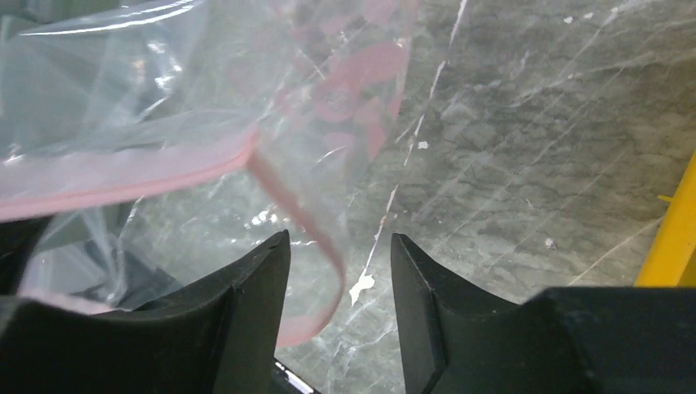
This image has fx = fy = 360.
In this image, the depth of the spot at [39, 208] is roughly 12.4 cm.
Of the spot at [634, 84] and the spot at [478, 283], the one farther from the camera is the spot at [478, 283].
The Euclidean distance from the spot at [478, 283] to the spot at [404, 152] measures 11.5 cm.
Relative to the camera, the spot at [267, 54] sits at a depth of 33.5 cm.
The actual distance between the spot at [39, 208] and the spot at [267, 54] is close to 25.3 cm.
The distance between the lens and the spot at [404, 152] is 28.4 cm.
